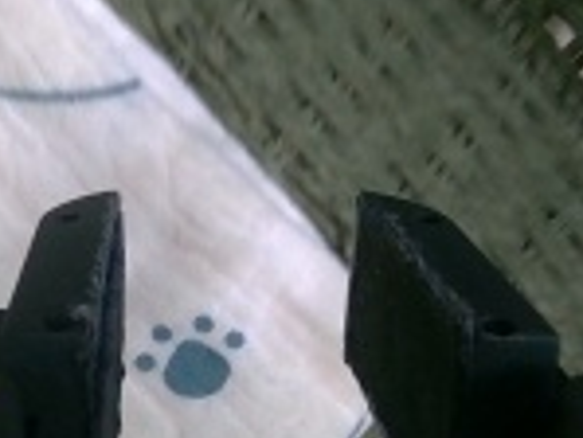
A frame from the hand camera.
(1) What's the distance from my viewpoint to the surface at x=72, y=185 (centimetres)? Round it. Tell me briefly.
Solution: Maybe 15 centimetres.
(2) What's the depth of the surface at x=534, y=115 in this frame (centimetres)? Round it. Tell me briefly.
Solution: Looks like 19 centimetres.
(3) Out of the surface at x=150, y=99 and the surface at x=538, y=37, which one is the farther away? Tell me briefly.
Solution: The surface at x=538, y=37, it's more distant.
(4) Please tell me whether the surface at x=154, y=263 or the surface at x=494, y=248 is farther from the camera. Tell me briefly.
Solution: the surface at x=494, y=248
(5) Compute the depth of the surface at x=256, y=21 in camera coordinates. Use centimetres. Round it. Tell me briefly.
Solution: It's about 17 centimetres away.
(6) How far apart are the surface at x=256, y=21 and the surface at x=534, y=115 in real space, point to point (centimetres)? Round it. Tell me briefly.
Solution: approx 7 centimetres
